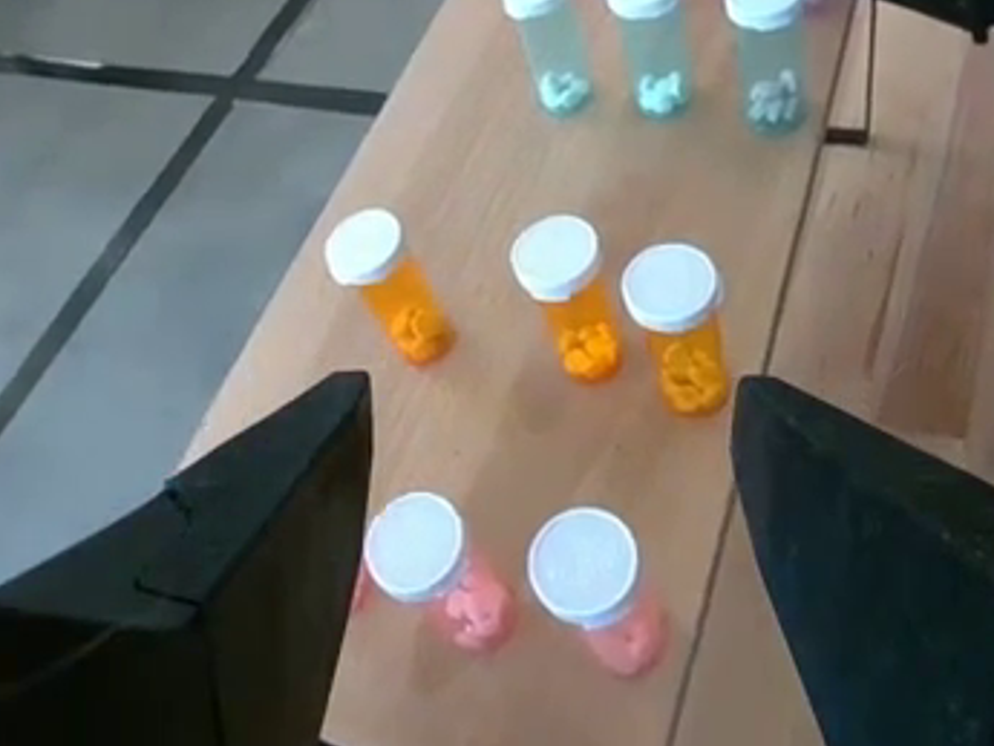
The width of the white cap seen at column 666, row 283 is 2.6 centimeters.
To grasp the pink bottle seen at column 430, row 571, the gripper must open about 2.1 centimeters.
